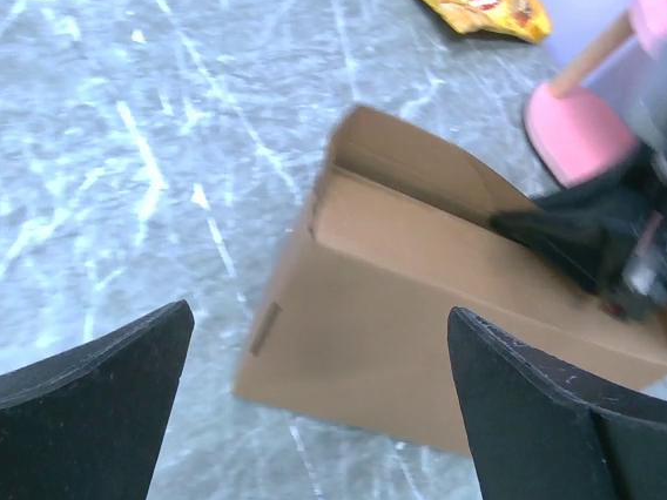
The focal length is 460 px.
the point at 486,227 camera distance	30.0 cm.
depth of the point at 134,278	39.0 cm.
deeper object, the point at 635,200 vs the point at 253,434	The point at 253,434.
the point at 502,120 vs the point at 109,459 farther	The point at 502,120.
